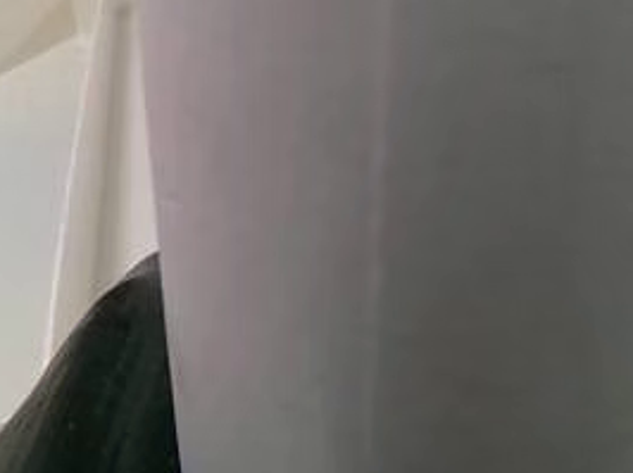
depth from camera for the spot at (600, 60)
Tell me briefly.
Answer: The spot at (600, 60) is at a depth of 0.047 m.
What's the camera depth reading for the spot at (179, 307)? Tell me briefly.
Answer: In camera coordinates, the spot at (179, 307) has a depth of 0.059 m.
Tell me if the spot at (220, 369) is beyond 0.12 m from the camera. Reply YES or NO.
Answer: NO
